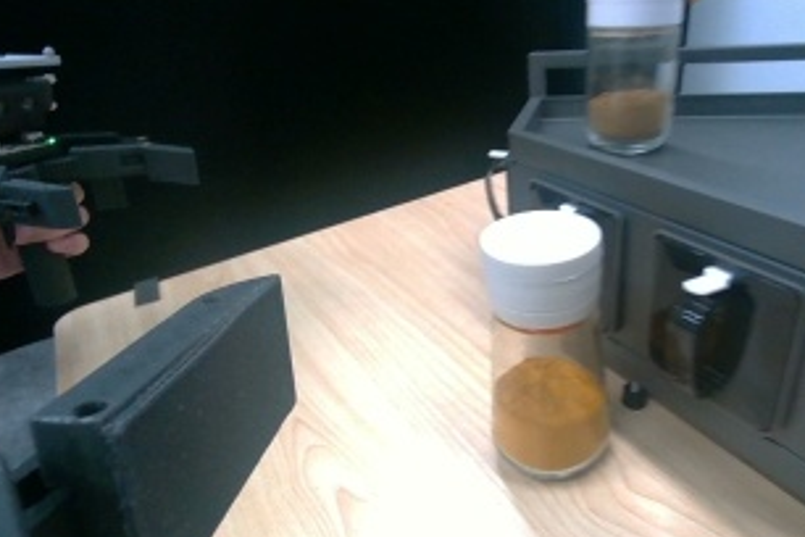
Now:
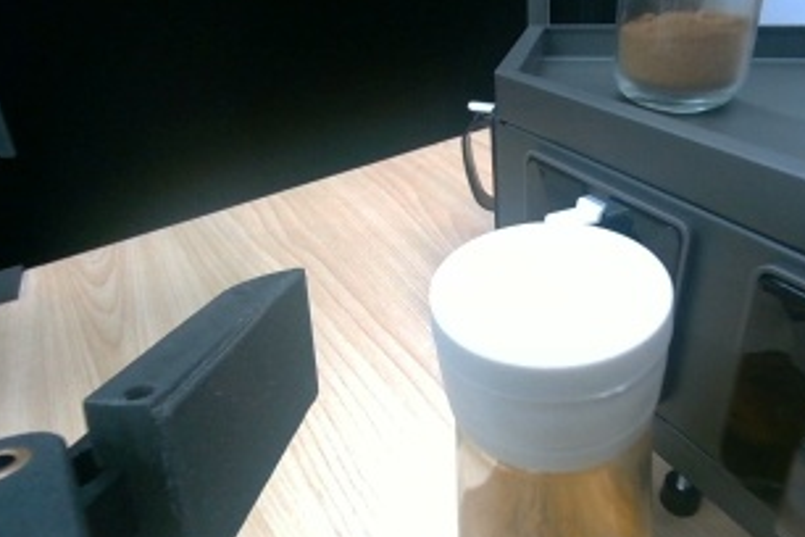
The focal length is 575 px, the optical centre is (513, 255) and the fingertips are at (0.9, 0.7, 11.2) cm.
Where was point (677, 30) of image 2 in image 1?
[623, 101]
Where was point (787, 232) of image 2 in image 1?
[674, 215]
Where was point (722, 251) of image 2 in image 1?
[640, 228]
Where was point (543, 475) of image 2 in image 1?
[539, 331]
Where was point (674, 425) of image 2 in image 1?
[624, 345]
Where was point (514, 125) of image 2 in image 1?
[521, 164]
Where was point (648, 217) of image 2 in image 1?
[600, 212]
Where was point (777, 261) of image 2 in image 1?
[664, 228]
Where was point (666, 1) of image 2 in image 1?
[617, 81]
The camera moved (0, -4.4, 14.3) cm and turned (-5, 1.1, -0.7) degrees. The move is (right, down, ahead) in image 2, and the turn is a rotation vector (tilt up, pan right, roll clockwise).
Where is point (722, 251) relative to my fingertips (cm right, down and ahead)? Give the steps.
In image 1: (640, 228)
Lens distortion: small
Corrected for the turn = (640, 228) rotated by (5, -1.1, 0.7) degrees = (630, 179)
Disparity in x = 630 − 722 = -92 px
Pixels from centre = 630 − 513 = 117 px
Depth = (focal length × move right − pixels from centre × move ahead) / disparity = (575 × 0 − 117 × 14.3) / (-92) = (0 − 1673.1) / (-92) = -1673.1 / (-92) = 18.2 cm
Right of the camera = (x − centre x) × depth / focal length = (722 − 513) × 18.2 / 575 = 6.6 cm
Down from the camera = (y − centre y) × depth / focal length = (251 − 255) × 18.2 / 575 = -0.1 cm
From the fingertips = (right, down, depth) − fingertips = (6.6, -0.1, 18.2) − (0.9, 0.7, 11.2) = (5.7, -0.8, 7.0) cm
If I closed now, would that point be between the fingertips? no
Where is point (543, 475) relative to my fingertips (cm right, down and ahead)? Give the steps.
In image 1: (539, 331)
Lens distortion: small
Corrected for the turn = (539, 331) rotated by (5, -1.1, 0.7) degrees = (527, 281)
Disparity in y = 281 − 475 = -194 px
Pixels from centre = 281 − 255 = 26 px
Depth = (focal length × move down − pixels from centre × move ahead) / disparity = (575 × (-4.4) − 26 × 14.3) / (-194) = (-2530 − 371.8) / (-194) = -2901.8 / (-194) = 15.0 cm
Right of the camera = (x − centre x) × depth / focal length = (543 − 513) × 15.0 / 575 = 0.8 cm
Down from the camera = (y − centre y) × depth / focal length = (475 − 255) × 15.0 / 575 = 5.7 cm
From the fingertips = (right, down, depth) − fingertips = (0.8, 5.7, 15.0) − (0.9, 0.7, 11.2) = (-0.1, 5.0, 3.8) cm
If I closed now, would that point be between the fingertips? no
